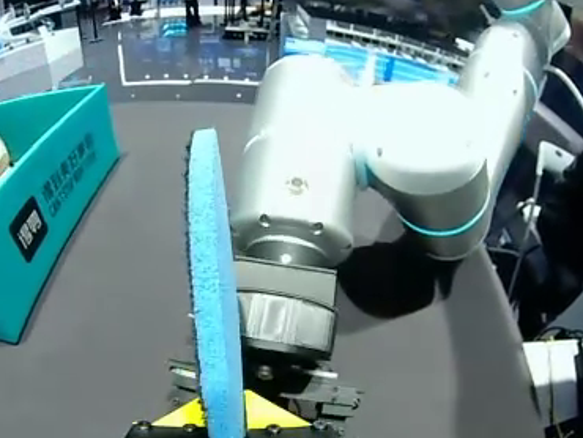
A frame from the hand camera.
The range from the camera to point (54, 293) is 304 mm.
Measured from the camera, the closer of point (249, 309) and point (221, 27) is point (249, 309).
Of point (224, 142) and point (509, 248), the shallower in depth is point (224, 142).
The vector from point (249, 309) to point (221, 27) has a length of 6233 mm.
